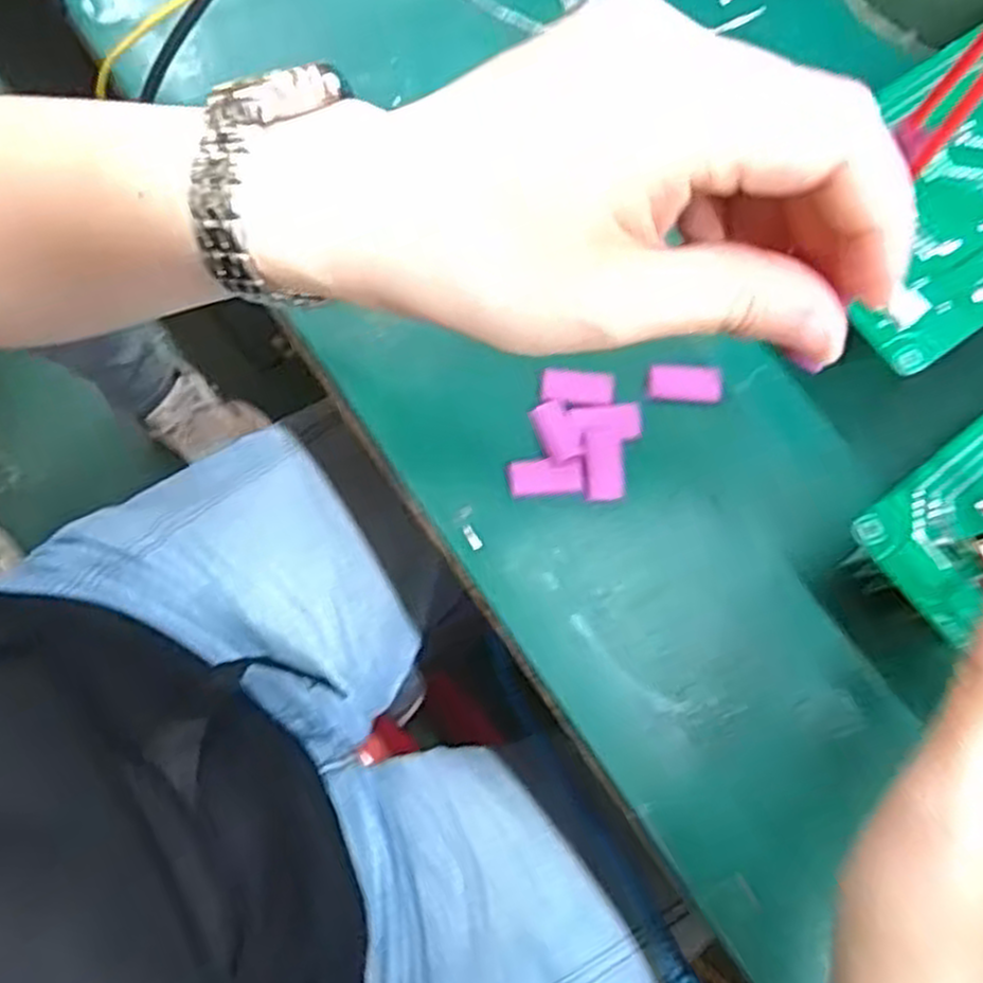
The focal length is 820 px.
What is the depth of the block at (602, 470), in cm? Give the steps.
Opposite edges: (602, 430), (605, 501)
Physical size ≈ 2.5 cm
Apparent size = √((605 - 602)² + (501 - 430)²) = 71 px
Distance from the camera = focal length × physical size / apparent size = 820 × 2.5 / 71 = 28.9 cm
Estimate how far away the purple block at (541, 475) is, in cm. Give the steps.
Opposite edges: (507, 479), (584, 474)
Physical size ≈ 2.7 cm
Apparent size = √((584 - 507)² + (479 - 474)²) = 77 px
Distance from the camera = focal length × physical size / apparent size = 820 × 2.7 / 77 = 28.8 cm
